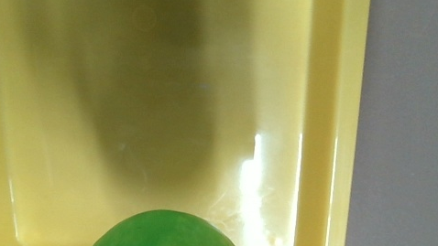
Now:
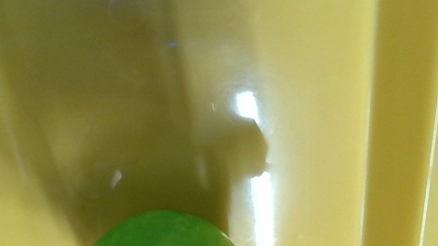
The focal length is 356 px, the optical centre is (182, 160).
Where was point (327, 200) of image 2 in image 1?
[272, 170]
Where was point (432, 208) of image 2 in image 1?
[337, 173]
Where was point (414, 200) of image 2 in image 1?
[327, 168]
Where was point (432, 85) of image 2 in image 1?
[336, 84]
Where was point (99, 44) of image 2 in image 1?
[124, 38]
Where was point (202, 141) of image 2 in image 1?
[186, 113]
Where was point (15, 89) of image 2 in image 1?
[64, 61]
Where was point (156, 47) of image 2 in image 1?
[161, 44]
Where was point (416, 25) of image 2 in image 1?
[329, 45]
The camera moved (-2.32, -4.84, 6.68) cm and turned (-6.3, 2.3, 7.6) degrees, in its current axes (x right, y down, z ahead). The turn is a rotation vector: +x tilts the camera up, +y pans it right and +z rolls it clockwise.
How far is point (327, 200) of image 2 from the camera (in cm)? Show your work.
In image 1: (272, 170)
Lens distortion: small
Without the rotation = (272, 170) rotated by (6.3, -2.3, -7.6) degrees = (255, 120)
Shift in y = 120 - 200 = -80 px
Pixels from centre = 120 - 160 = -40 px
Depth = (focal length * move down - pixels from centre * move ahead) / shift = (356 * (-4.84) - (-40) * 6.68) / (-80) = (-1723.04 - (-267.2)) / (-80) = -1455.84 / (-80) = 18.2 cm
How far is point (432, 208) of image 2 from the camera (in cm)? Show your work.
In image 1: (337, 173)
Lens distortion: small
Without the rotation = (337, 173) rotated by (6.3, -2.3, -7.6) degrees = (319, 115)
Shift in x = 319 - 432 = -113 px
Pixels from centre = 319 - 182 = 137 px
Depth = (focal length * move right - pixels from centre * move ahead) / shift = (356 * (-2.32) - 137 * 6.68) / (-113) = (-825.92 - 915.16) / (-113) = -1741.08 / (-113) = 15.4 cm
